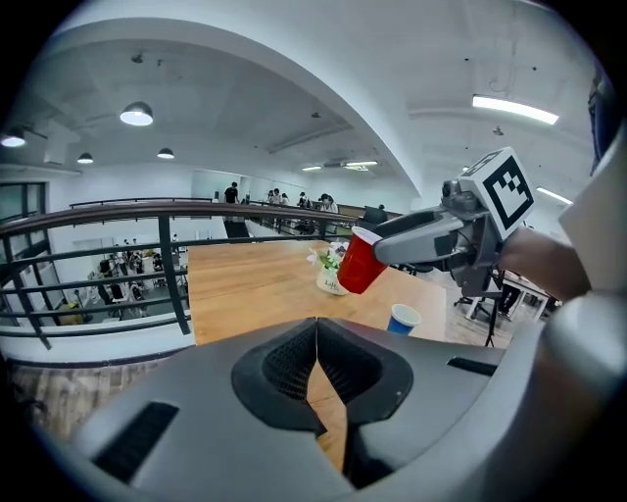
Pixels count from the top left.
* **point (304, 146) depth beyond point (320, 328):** 4.762 metres
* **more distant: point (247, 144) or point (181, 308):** point (247, 144)
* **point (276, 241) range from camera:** 1.012 metres
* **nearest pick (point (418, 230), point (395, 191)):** point (418, 230)
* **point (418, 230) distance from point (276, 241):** 0.959 metres
